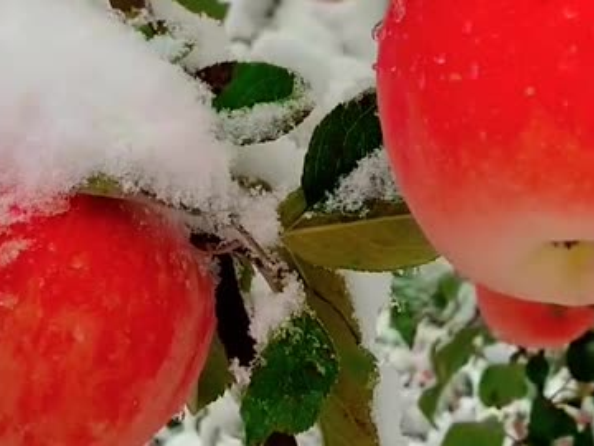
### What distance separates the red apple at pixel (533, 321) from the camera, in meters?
1.298m

